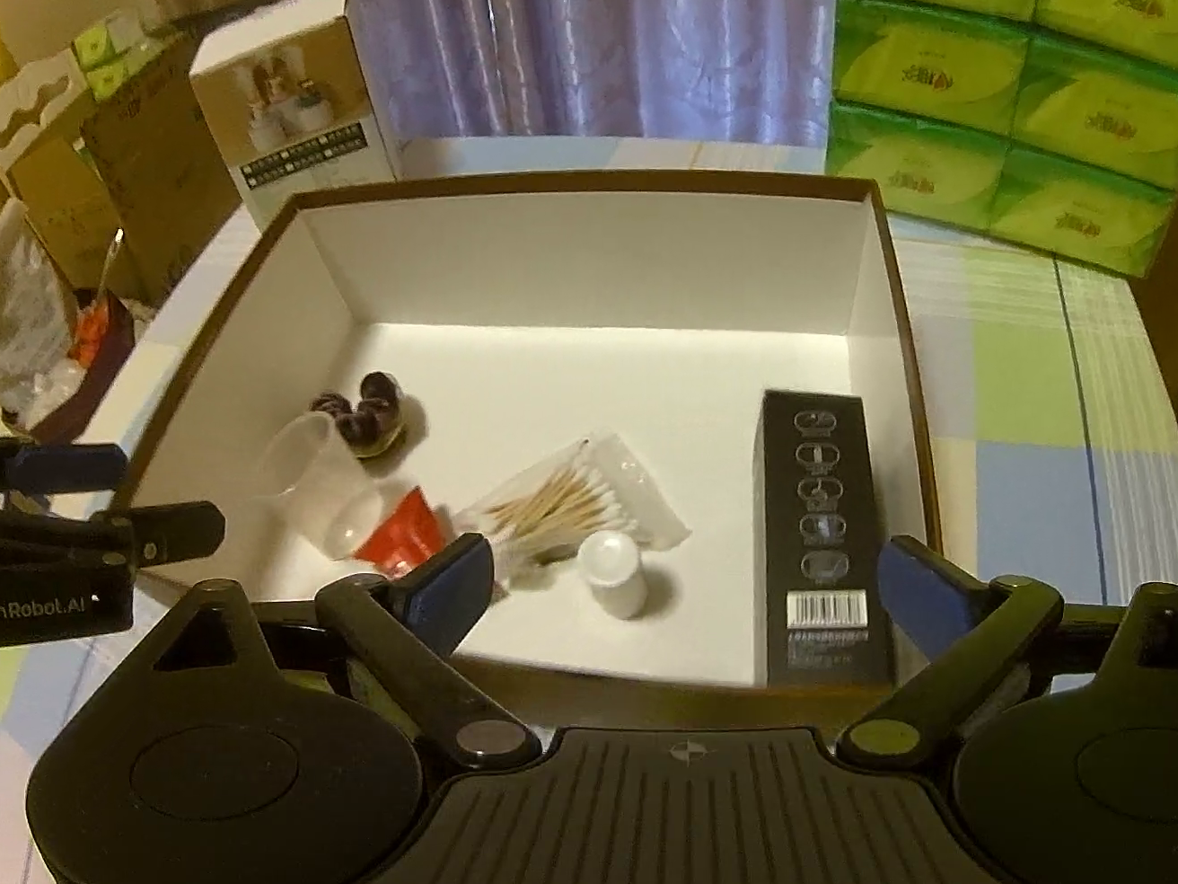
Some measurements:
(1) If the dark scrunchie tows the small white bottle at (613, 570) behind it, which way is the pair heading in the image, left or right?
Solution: left
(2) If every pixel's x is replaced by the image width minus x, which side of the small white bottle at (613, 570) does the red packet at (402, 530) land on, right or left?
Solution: right
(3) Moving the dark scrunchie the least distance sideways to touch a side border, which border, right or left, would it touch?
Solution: left
